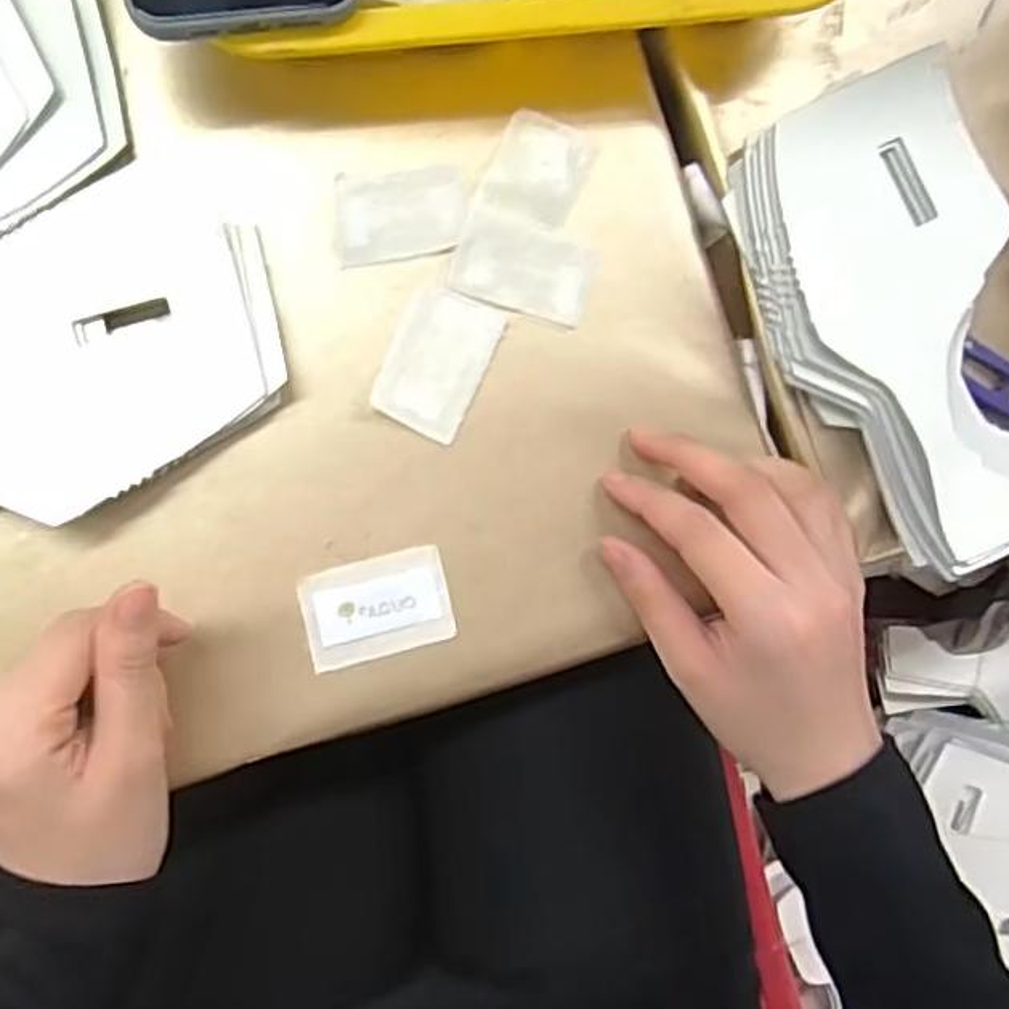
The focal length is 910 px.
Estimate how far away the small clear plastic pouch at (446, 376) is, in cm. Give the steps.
Edge pixels: (467, 297), (407, 428)
Physical size ≈ 5.5 cm
Size in pixels = √((467 - 407)² + (428 - 297)²) = 144 px
Distance from the camera = focal length · physical size / size in pixels = 910 · 5.5 / 144 = 34.8 cm
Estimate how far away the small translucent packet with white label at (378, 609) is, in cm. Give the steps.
Edge pixels: (305, 627), (449, 590)
Physical size ≈ 5.6 cm
Size in pixels = √((449 - 305)² + (627 - 590)²) = 149 px
Distance from the camera = focal length · physical size / size in pixels = 910 · 5.6 / 149 = 34.2 cm
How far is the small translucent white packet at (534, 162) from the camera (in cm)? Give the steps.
Edge pixels: (559, 121), (516, 217)
Physical size ≈ 4.1 cm
Size in pixels = √((559 - 516)² + (217 - 121)²) = 105 px
Distance from the camera = focal length · physical size / size in pixels = 910 · 4.1 / 105 = 35.5 cm
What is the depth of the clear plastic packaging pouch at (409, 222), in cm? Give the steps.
Edge pixels: (334, 223), (468, 202)
Physical size ≈ 5.2 cm
Size in pixels = √((468 - 334)² + (223 - 202)²) = 136 px
Distance from the camera = focal length · physical size / size in pixels = 910 · 5.2 / 136 = 34.8 cm
